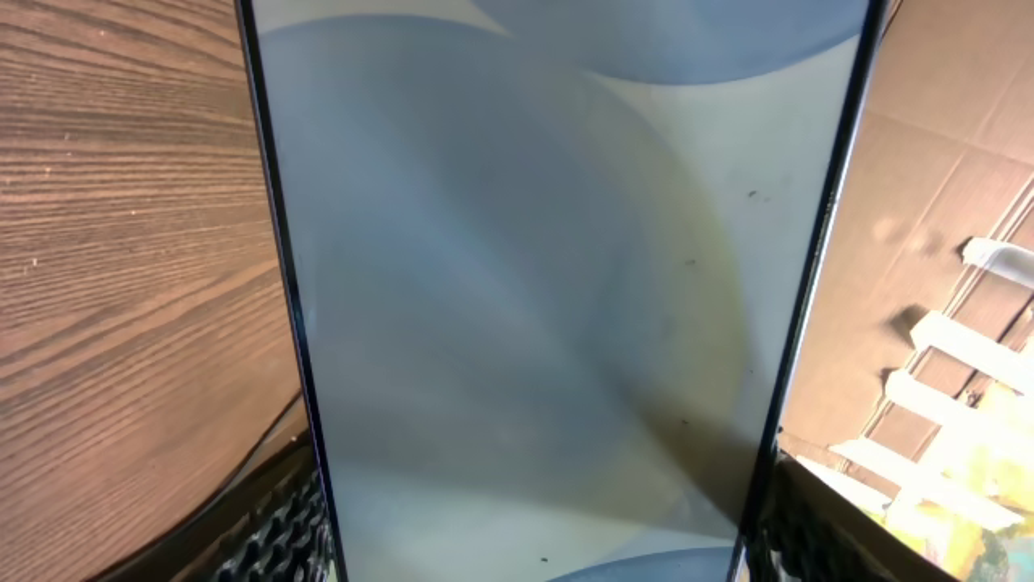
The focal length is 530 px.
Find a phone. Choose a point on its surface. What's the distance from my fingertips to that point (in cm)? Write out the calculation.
Where the fingertips would meet: at (512, 477), depth ≈ 9.5 cm
Phone: at (558, 164), depth ≈ 6.9 cm
Ahead = object depth - fingertip depth = 6.9 - 9.5 = -2.6 cm
Right of the fingertips ≈ 0.6 cm
Down from the fingertips ≈ -5.0 cm
Straight-line distance = sqrt(ahead^2 + right^2 + down^2) = sqrt((-2.6)^2 + 0.6^2 + (-5.0)^2) = 5.7 cm
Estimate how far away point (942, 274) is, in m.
0.836
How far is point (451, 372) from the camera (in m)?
0.082
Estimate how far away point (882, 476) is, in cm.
94.6
